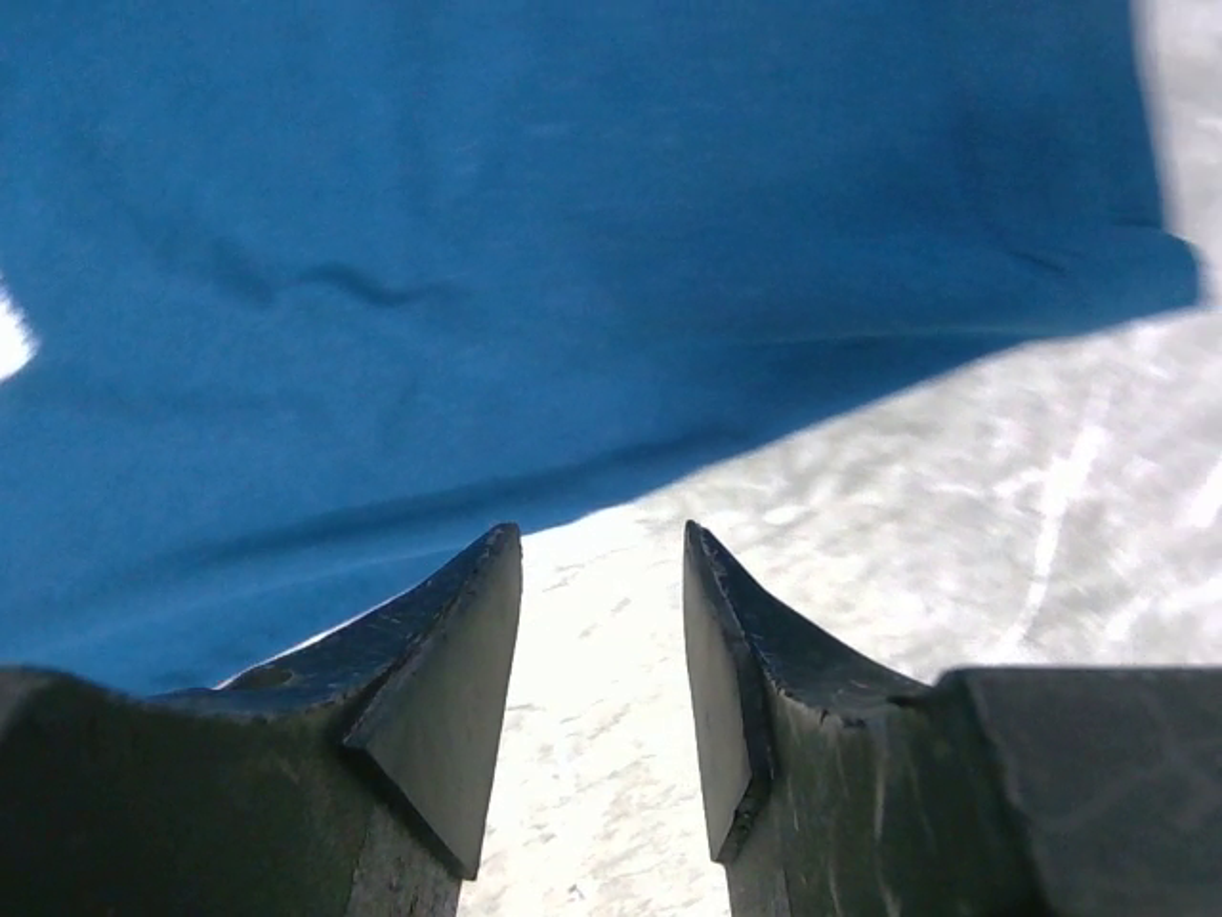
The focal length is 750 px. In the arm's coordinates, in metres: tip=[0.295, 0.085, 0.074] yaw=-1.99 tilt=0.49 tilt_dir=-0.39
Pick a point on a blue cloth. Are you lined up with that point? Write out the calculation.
Blue cloth: at (379, 277)
Where the gripper would land: (613, 439)
Error right in the picture ≈ -0.057 m
Error up in the picture ≈ 0.045 m
Picture right, in the arm's axes = (cos(yaw), sin(yaw)) = (cos(-1.99), sin(-1.99)) = (-0.407, -0.913)
Picture up, in the arm's axes = (-sin(yaw), cos(yaw)) = (0.913, -0.407)
Move = error right · picture right + error up · picture up = -0.057 · (-0.407, -0.913) + 0.045 · (0.913, -0.407) = (0.064, 0.034) m
New position = tip + move = (0.295, 0.085) + (0.064, 0.034) = (0.359, 0.119) m
Distance to move = √(0.064² + 0.034²) = 0.072 m
Lined up (within 0.02 m)? 0.072 ≥ 0.02, so no
